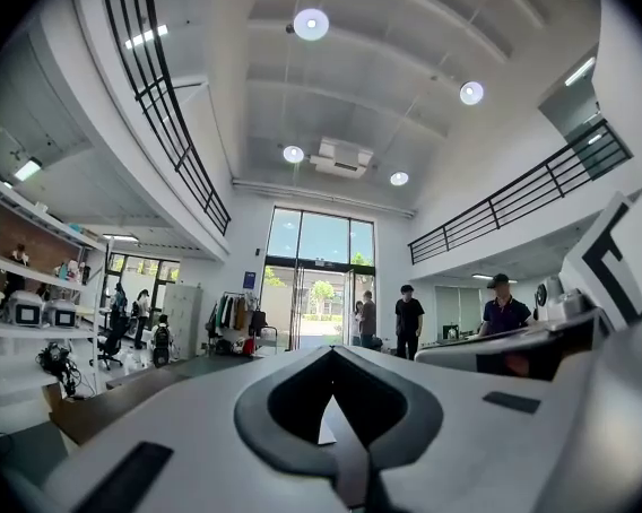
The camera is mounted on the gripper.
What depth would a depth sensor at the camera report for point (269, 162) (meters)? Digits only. 4.82
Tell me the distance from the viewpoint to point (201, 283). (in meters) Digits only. 3.82
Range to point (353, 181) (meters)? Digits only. 5.47
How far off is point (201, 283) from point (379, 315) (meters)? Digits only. 4.81
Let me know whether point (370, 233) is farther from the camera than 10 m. No.
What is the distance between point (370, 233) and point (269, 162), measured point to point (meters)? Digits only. 3.95
